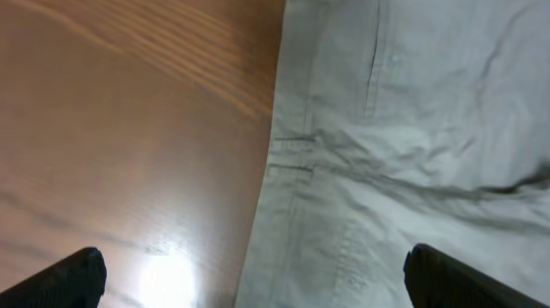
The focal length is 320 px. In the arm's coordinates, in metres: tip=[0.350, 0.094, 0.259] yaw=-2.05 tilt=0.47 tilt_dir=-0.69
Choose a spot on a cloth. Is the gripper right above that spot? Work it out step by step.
Cloth: at (418, 150)
Where the gripper would land: (227, 180)
Offset right in the image ≈ 0.228 m
Offset up in the image ≈ 0.037 m
Image right, in the arm's axes = (cos(yaw), sin(yaw)) = (cos(-2.05), sin(-2.05)) = (-0.461, -0.887)
Image up, in the arm's axes = (-sin(yaw), cos(yaw)) = (0.887, -0.461)
Move = offset right × image right + offset up × image up = 0.228 × (-0.461, -0.887) + 0.037 × (0.887, -0.461) = (-0.072, -0.219) m
Target = tip + move = (0.350, 0.094) + (-0.072, -0.219) = (0.278, -0.125) m
Length of the move = √((-0.072)² + (-0.219)²) = 0.231 m
Lined up (within 0.02 m)? 0.231 ≥ 0.02, so no
